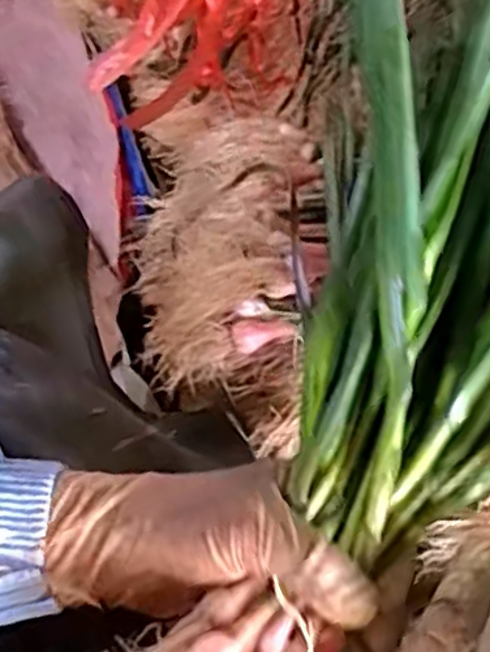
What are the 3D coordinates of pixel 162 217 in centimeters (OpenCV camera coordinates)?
(-6.4, -8.6, 62.7)

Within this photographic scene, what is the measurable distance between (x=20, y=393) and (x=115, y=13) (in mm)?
504

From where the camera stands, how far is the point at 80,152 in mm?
894

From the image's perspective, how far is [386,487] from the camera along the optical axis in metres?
0.305

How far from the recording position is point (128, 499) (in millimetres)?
307

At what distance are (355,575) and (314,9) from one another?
0.411 m

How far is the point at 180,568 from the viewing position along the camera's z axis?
0.958 feet

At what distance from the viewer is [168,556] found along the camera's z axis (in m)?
0.293

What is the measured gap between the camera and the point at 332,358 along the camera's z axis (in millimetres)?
324

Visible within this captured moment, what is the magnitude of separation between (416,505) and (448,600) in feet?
0.128

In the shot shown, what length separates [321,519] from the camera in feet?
1.004

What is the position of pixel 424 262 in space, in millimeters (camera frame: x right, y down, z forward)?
(76, -27, 331)

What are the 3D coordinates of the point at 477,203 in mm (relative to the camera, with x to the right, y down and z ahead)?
(103, -54, 343)

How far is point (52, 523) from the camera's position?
30.6 centimetres

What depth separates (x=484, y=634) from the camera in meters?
0.274

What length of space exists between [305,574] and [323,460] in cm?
4.8

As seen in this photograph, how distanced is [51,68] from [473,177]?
0.873 meters
